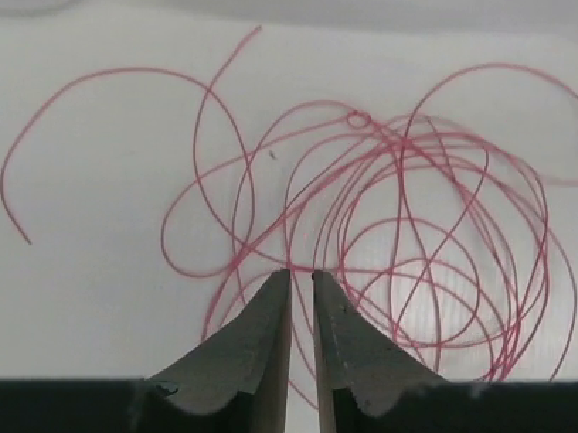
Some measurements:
Prompt: Estimate the distance that separates pixel <36, 119> and pixel <31, 29>. Use inches. Tell me briefly.
Response: About 2.3 inches.

Prompt: Can you tell how far pixel <293, 270> is from the camera? Use inches. Tell me briefly.
Response: About 12.7 inches from the camera.

Prompt: Need depth of the red coil seen at <356, 120> from the camera. Use inches. Tell me briefly.
Response: Estimated at 13.0 inches.

Prompt: Find the distance between pixel <275, 44> and the camera. Use inches. Answer in a sentence.
Response: That's 13.3 inches.

Prompt: Where along the depth axis is pixel <31, 29>, counting from the camera? Use inches. Tell me briefly.
Response: About 13.7 inches.

Prompt: Measure the straight-line distance from pixel <293, 270> to the red coil seen at <356, 120>. Use inches. Tell me briefly.
Response: 3.8 inches or so.

Prompt: Give me the depth of pixel <167, 41>. Use inches. Tell me briefly.
Response: 13.4 inches.

Prompt: Tell me if pixel <310, 258> is beyond 5 inches from the camera. Yes or no?
Response: Yes

